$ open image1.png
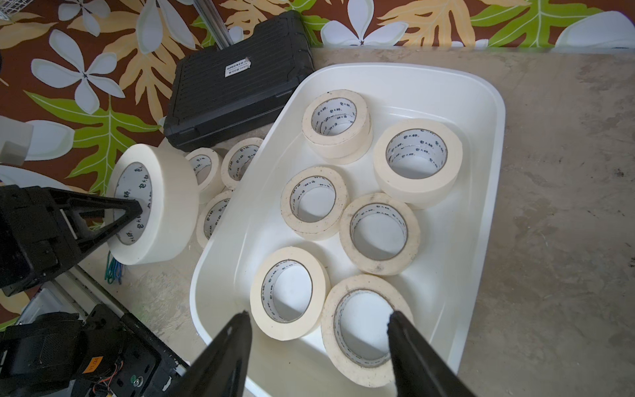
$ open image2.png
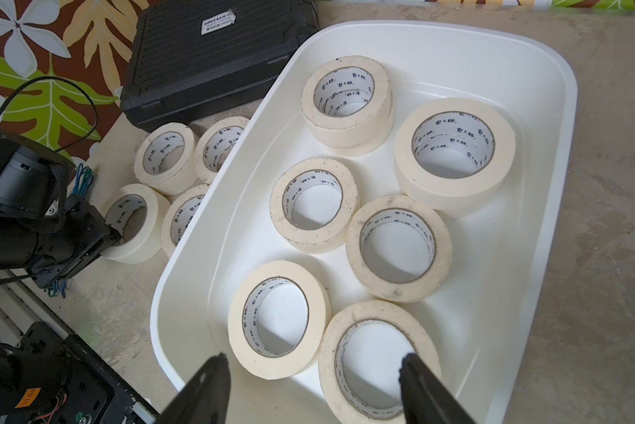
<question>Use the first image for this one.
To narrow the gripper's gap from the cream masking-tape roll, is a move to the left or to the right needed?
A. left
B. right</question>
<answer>A</answer>
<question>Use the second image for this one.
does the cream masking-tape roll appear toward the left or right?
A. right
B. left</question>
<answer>A</answer>
